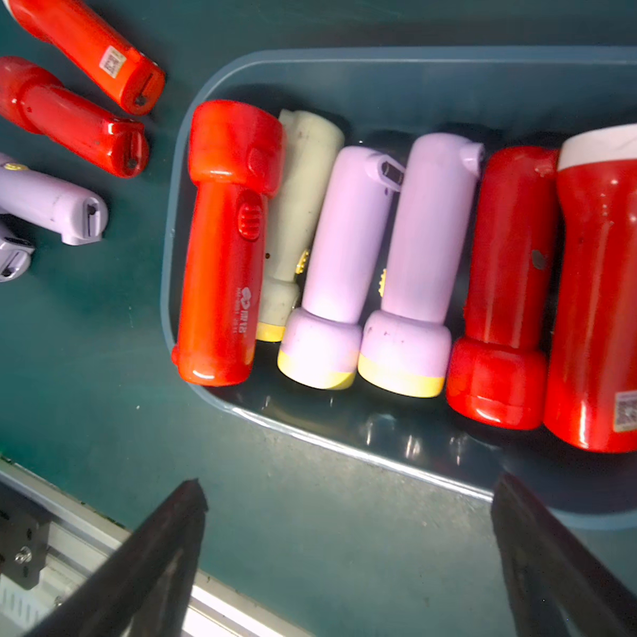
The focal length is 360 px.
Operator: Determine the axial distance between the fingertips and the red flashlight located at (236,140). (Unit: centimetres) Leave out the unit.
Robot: 11.3
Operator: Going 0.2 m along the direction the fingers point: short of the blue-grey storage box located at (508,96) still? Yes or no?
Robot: no
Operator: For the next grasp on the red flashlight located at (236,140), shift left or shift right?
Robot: left
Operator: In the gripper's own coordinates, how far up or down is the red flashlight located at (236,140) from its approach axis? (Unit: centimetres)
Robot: up 7.7
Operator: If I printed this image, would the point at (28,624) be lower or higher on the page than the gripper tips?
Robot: lower
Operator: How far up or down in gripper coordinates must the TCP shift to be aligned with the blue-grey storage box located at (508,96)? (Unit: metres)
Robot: up 0.094
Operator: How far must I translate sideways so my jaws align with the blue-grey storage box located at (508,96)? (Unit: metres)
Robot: right 0.075
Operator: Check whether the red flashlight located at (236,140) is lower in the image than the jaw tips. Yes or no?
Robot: no
